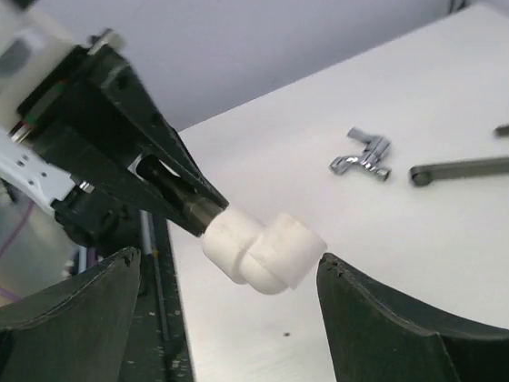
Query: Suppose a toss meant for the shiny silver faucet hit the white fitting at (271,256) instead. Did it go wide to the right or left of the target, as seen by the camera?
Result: left
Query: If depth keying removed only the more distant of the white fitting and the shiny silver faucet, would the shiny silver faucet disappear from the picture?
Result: yes
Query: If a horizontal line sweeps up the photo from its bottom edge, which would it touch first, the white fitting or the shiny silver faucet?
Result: the white fitting
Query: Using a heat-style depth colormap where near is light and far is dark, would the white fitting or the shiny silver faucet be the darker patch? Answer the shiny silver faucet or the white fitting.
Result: the shiny silver faucet
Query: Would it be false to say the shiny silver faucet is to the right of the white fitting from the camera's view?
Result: no
